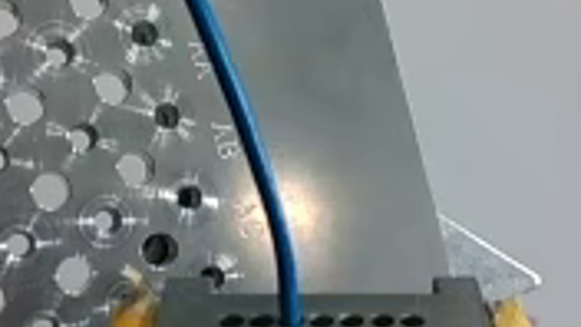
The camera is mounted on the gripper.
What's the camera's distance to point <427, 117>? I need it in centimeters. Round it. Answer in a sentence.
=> Point <427, 117> is at a depth of 29 cm.
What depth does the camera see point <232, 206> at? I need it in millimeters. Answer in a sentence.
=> Point <232, 206> lies at roughly 238 mm from the camera.
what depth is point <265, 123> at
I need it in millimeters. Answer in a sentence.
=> From where the picture was taken, point <265, 123> is about 242 mm away.
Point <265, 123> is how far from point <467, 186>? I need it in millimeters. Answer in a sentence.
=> The vector from point <467, 186> to point <265, 123> has a length of 81 mm.
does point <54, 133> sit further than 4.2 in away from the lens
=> yes
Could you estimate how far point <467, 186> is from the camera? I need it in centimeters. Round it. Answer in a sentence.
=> The distance between the lens and point <467, 186> is 30 cm.
